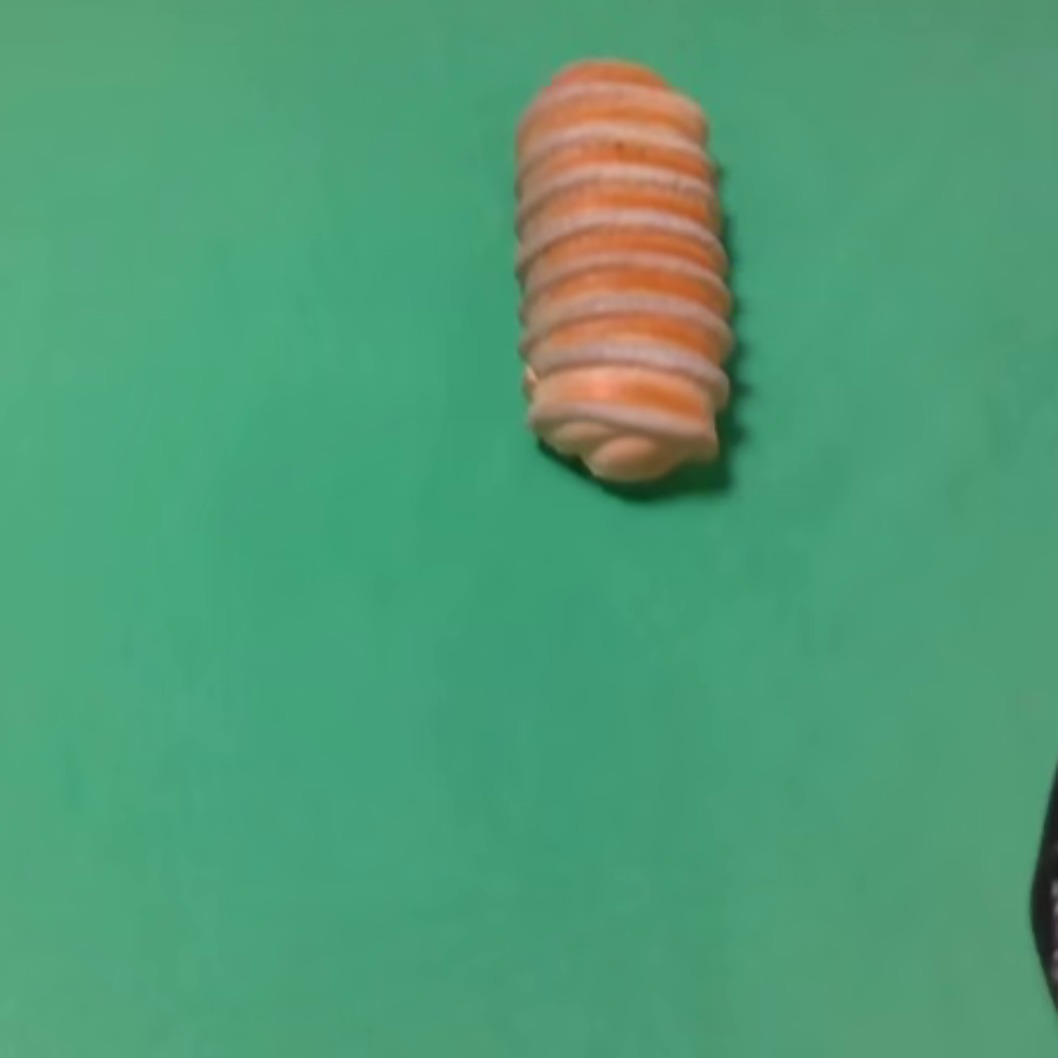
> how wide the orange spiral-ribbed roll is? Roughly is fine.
Approximately 6 centimetres.
